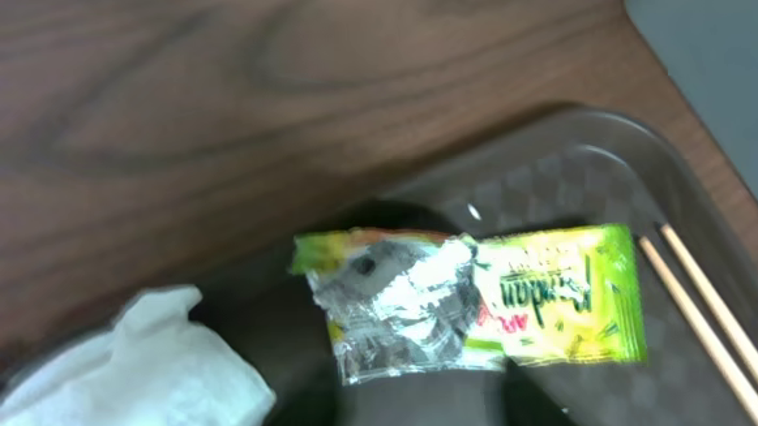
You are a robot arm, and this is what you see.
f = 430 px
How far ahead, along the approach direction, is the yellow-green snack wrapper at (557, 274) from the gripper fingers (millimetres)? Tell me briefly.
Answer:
Roughly 79 mm ahead of the tips.
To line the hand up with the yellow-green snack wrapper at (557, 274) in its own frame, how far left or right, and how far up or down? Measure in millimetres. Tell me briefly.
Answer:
Move 57 mm to the right and 23 mm down.
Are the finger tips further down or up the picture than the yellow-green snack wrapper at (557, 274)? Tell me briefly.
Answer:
In the picture, the finger tips appear further down.
